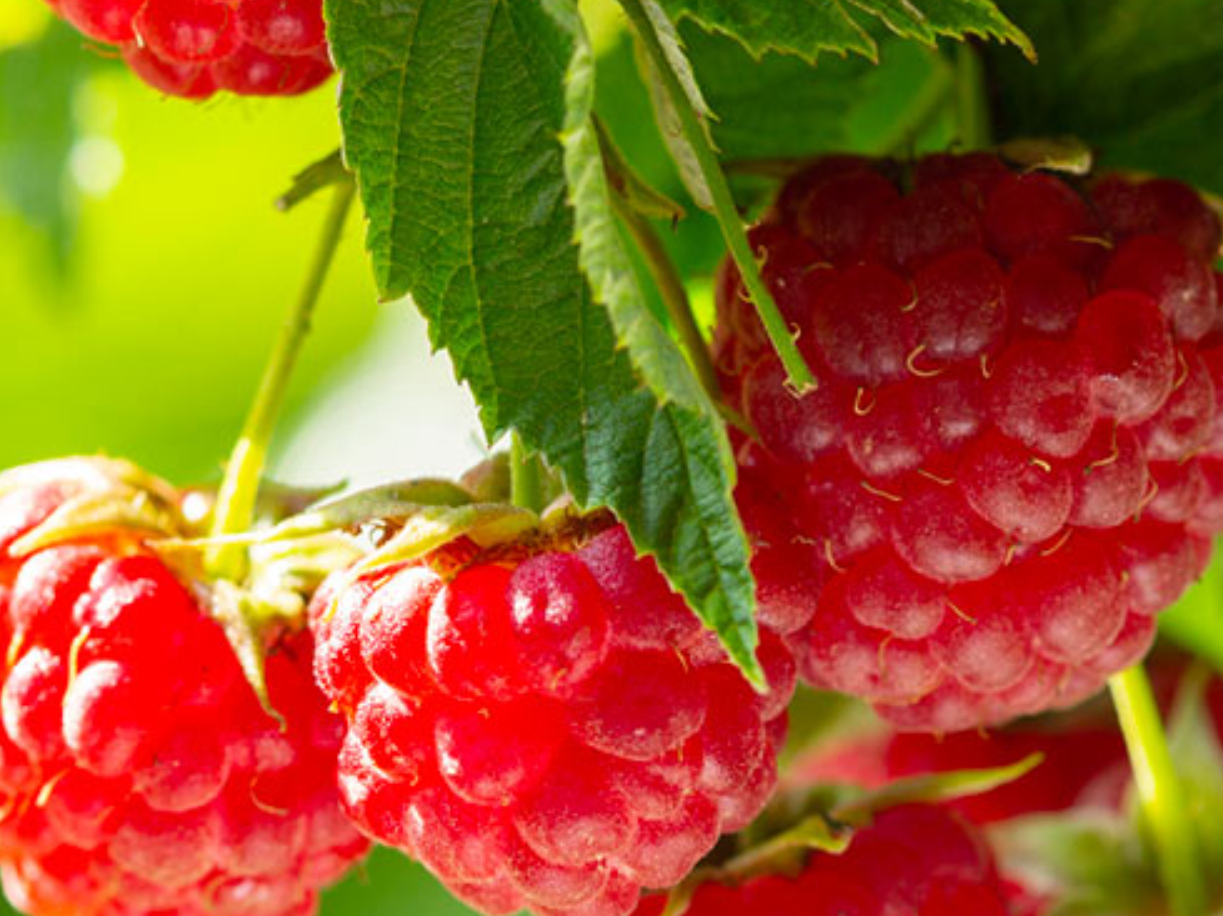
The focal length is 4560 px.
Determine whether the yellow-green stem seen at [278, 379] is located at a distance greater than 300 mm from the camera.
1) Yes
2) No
2) No
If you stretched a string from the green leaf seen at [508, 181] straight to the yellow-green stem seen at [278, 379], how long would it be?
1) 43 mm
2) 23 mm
2) 23 mm
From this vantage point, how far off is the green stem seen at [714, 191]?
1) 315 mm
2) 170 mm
2) 170 mm
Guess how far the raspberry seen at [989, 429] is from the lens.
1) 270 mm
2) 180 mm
2) 180 mm
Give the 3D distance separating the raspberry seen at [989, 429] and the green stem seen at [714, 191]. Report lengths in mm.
18 mm
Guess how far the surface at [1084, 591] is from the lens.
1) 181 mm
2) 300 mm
1) 181 mm
